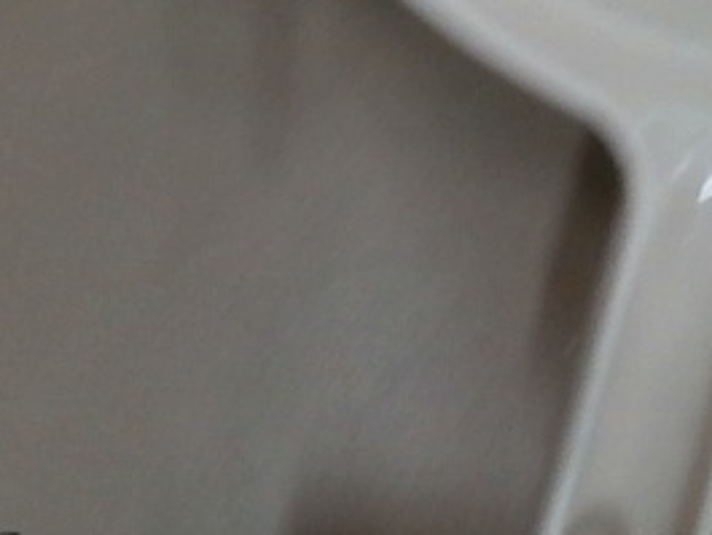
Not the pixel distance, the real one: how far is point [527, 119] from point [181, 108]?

0.085 m

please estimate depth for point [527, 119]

0.247 m

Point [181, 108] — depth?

0.258 m

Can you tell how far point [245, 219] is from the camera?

0.265 m

